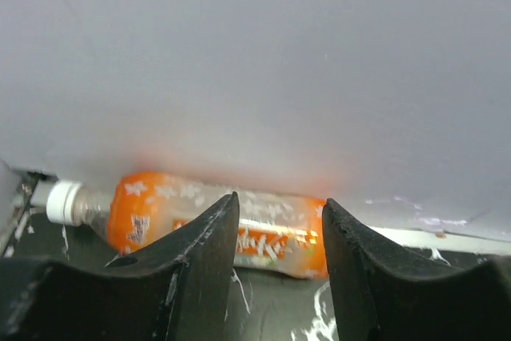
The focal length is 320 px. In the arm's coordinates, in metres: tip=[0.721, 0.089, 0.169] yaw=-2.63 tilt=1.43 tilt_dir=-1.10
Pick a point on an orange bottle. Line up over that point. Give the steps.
Orange bottle: at (280, 234)
Going straight down, the gripper lands at: (244, 261)
Offset right in the image ≈ 0.022 m
Offset up in the image ≈ 0.016 m
Image right, in the arm's axes = (cos(yaw), sin(yaw)) = (cos(-2.63), sin(-2.63)) = (-0.872, -0.490)
Image up, in the arm's axes = (-sin(yaw), cos(yaw)) = (0.490, -0.872)
Move = offset right × image right + offset up × image up = 0.022 × (-0.872, -0.490) + 0.016 × (0.490, -0.872) = (-0.011, -0.025) m
New position = tip + move = (0.721, 0.089) + (-0.011, -0.025) = (0.710, 0.064) m
Length of the move = √((-0.011)² + (-0.025)²) = 0.027 m
Lined up before moving (within 0.02 m)? 0.027 ≥ 0.02, so no
